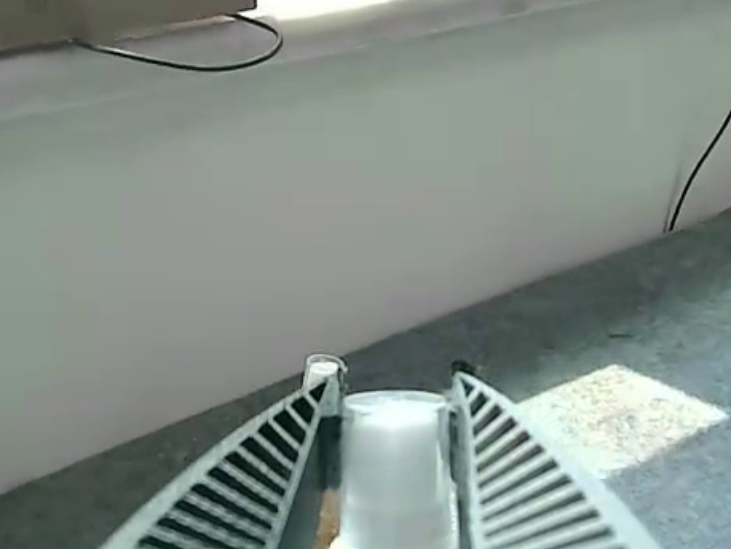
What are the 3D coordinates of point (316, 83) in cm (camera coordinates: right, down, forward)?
(-3.0, -11.8, 44.9)

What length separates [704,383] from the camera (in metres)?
0.505

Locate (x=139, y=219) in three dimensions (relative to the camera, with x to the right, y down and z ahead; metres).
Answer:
(-0.135, -0.033, 0.433)

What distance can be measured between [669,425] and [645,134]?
0.871ft

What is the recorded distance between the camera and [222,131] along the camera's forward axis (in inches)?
17.07

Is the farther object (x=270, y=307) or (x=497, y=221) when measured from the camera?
(x=497, y=221)

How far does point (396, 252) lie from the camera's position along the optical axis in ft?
1.780

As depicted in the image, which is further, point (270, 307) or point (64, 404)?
point (270, 307)

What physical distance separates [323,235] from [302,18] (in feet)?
0.512

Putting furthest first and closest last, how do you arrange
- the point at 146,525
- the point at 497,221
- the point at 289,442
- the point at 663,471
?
the point at 497,221
the point at 663,471
the point at 289,442
the point at 146,525

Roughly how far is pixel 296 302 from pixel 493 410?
403mm

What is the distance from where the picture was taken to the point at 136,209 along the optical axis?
1.409ft

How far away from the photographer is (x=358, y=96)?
1.533 feet

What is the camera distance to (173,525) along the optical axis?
0.307ft

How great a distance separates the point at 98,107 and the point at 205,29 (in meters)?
0.078

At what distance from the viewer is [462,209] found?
555 millimetres

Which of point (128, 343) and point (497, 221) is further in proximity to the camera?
point (497, 221)

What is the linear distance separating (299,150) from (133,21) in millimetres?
145

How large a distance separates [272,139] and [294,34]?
0.249 ft

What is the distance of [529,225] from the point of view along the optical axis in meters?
0.600

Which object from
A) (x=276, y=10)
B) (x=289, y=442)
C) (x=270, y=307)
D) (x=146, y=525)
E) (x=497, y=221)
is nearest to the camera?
(x=146, y=525)

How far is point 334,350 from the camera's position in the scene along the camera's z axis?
55.4 centimetres

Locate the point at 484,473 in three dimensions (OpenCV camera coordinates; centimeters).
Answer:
(1.7, 2.9, 10.5)
